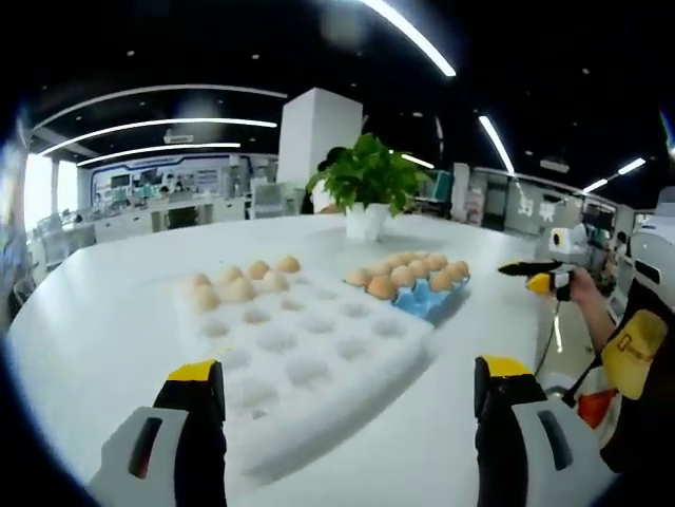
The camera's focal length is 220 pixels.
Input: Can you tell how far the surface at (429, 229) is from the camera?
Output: 109.5 cm.
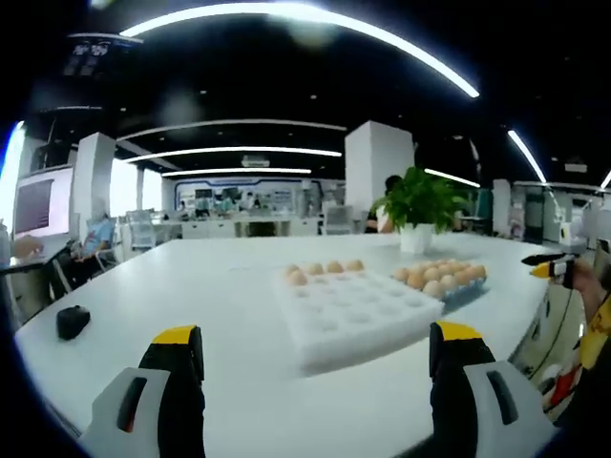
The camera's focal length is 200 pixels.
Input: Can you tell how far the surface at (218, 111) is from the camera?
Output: 261.2 cm.
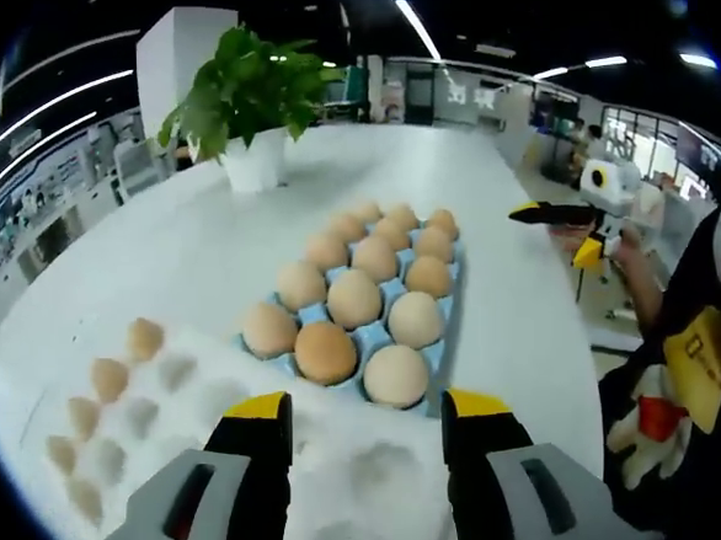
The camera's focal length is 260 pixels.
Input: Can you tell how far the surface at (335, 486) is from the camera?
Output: 9.9 cm.
